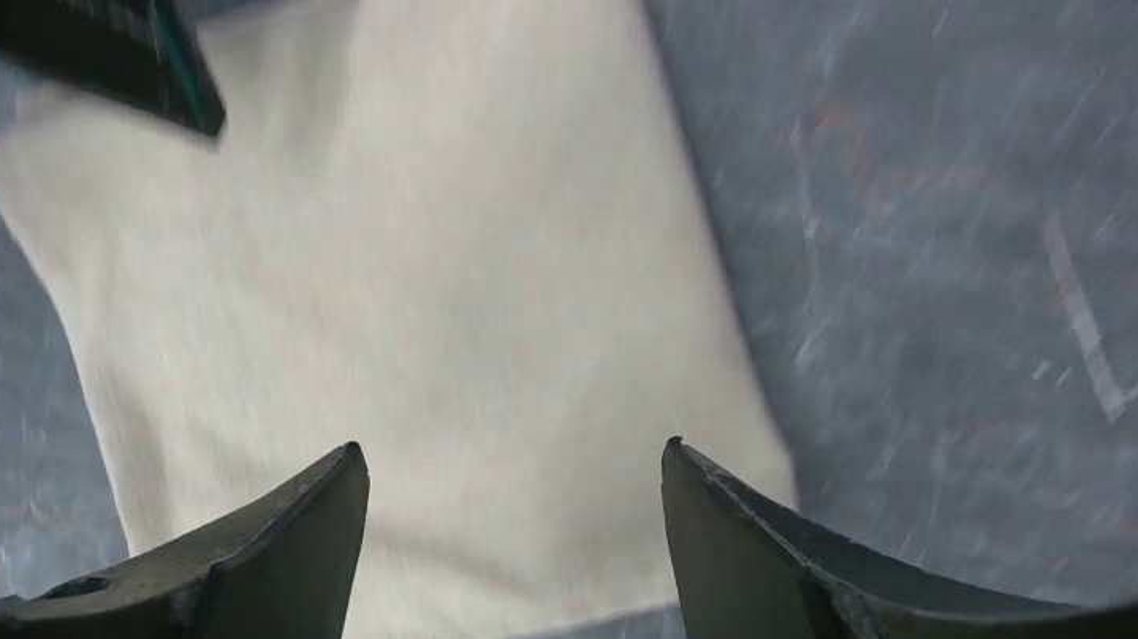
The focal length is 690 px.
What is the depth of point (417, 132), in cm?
25.5
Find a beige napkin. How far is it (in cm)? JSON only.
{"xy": [409, 276], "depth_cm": 25.6}
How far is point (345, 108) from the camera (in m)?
0.258
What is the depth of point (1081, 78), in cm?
22.5
